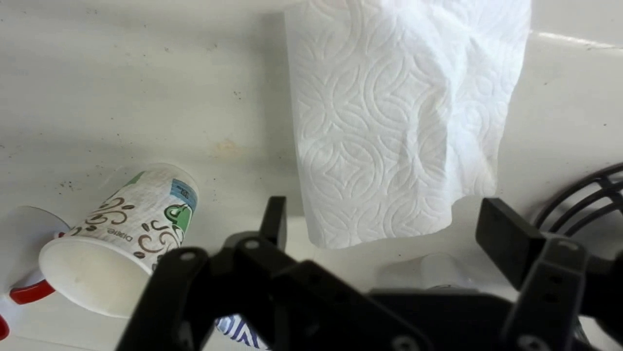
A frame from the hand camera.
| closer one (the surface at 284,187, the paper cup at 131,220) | the paper cup at 131,220 |
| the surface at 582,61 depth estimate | 0.245 metres |
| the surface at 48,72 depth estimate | 0.293 metres |
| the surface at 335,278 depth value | 0.092 metres |
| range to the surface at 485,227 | 0.153 metres |
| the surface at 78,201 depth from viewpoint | 0.375 metres |
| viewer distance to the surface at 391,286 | 0.401 metres |
